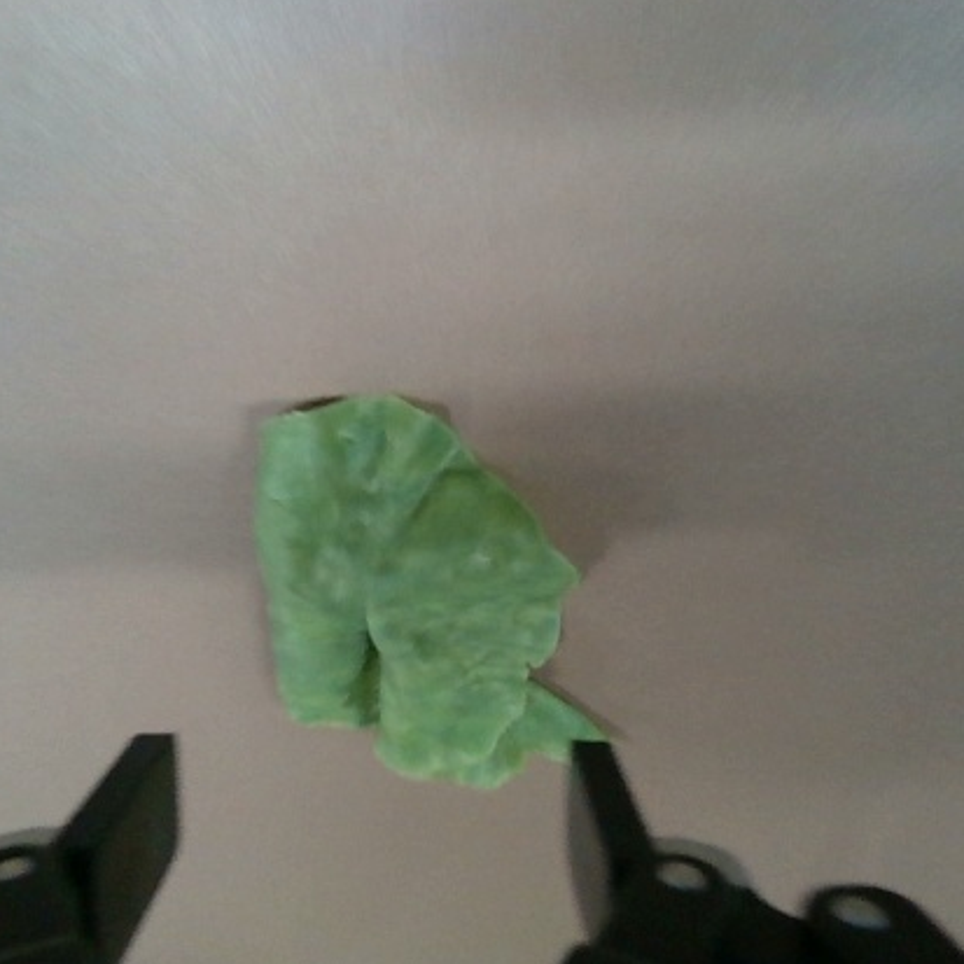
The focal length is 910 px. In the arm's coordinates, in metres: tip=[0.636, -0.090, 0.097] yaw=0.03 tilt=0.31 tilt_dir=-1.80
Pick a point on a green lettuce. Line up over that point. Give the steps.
Green lettuce: pixel (414, 580)
Going straight down, the gripper lands at: (412, 589)
Offset right in the image ≈ 0.001 m
Offset up in the image ≈ 0.003 m
Image right, in the arm's axes = (cos(yaw), sin(yaw)) = (cos(0.03), sin(0.03)) = (1.000, 0.030)
Image up, in the arm's axes = (-sin(yaw), cos(yaw)) = (-0.030, 1.000)
Move = offset right × image right + offset up × image up = 0.001 × (1.000, 0.030) + 0.003 × (-0.030, 1.000) = (0.001, 0.003) m
Goal = tip + move = (0.636, -0.090) + (0.001, 0.003) = (0.637, -0.087) m
Length of the move = √(0.001² + 0.003²) = 0.003 m
Already lined up (within 0.02 m)? 0.003 < 0.02, so yes
